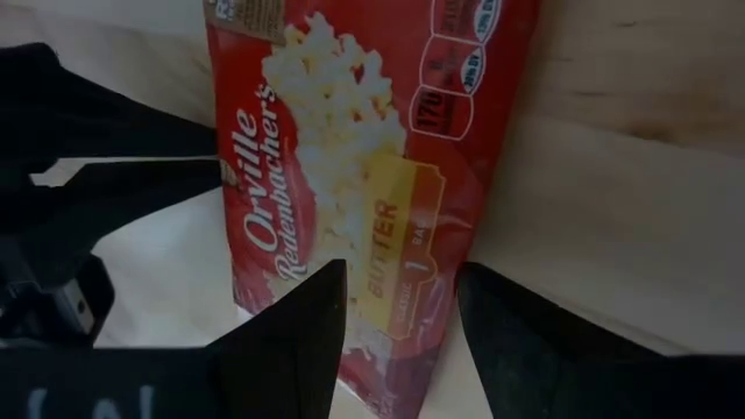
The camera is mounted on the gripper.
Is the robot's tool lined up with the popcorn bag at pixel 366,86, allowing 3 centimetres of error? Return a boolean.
false
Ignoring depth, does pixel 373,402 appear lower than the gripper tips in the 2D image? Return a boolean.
true
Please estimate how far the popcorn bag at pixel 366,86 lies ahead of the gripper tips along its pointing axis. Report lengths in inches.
0.4 inches
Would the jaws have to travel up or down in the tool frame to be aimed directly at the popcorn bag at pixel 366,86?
up
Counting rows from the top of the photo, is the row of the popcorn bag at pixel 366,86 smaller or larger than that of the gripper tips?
smaller
